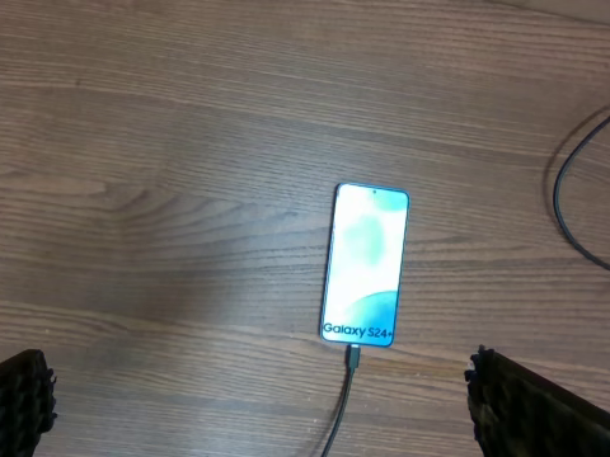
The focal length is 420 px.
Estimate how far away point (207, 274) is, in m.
0.402
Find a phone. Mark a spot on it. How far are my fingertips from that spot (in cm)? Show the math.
Where the fingertips would meet: pixel (246, 375), depth: about 9.5 cm
Phone: pixel (369, 230), depth: about 41.1 cm
Forward = object depth - fingertip depth = 41.1 - 9.5 = 31.6 cm
Right of the fingertips: about 11.9 cm
Down from the fingertips: about -3.3 cm
Distance = sqrt(forward^2 + right^2 + down^2) = sqrt(31.6^2 + 11.9^2 + (-3.3)^2) = 33.9 cm
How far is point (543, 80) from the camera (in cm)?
44.5
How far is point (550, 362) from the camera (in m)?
0.438
